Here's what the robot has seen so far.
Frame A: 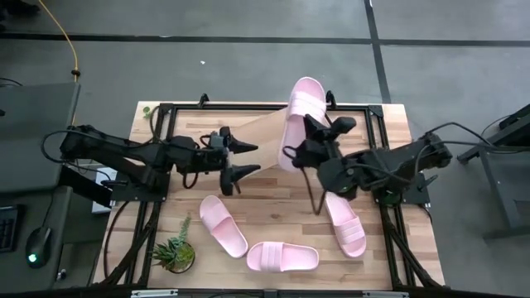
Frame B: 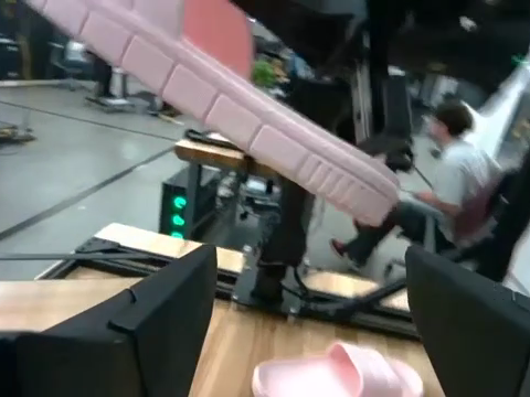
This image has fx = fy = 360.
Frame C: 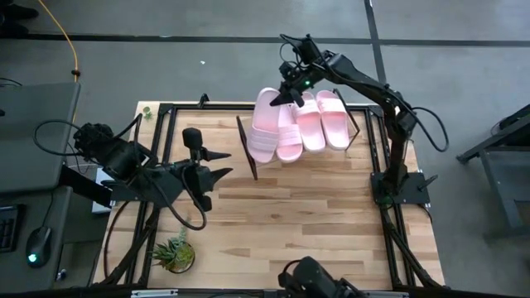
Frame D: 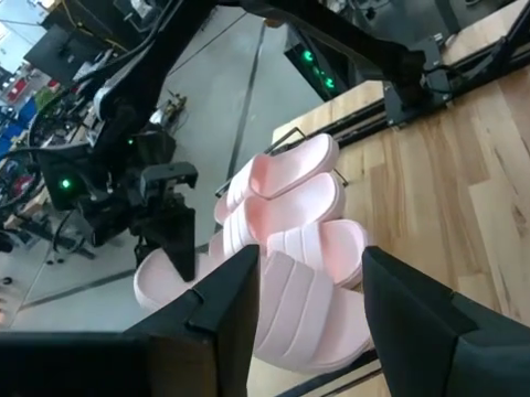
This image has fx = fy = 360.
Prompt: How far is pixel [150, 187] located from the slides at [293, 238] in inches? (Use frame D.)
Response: 7.1

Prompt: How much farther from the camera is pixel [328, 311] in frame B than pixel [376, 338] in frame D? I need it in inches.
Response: 22.2

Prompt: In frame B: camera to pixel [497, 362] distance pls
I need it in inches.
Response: 2.5

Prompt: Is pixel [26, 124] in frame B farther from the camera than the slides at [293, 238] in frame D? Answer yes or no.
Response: Yes.

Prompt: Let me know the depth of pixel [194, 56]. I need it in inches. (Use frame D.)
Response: 218.9

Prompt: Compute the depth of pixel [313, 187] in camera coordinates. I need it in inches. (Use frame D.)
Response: 20.0

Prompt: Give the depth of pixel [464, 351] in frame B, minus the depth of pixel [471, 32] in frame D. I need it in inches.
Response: -25.3

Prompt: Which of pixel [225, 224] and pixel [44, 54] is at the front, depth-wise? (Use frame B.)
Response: pixel [225, 224]

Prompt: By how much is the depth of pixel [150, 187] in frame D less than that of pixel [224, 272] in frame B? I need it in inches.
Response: 13.5

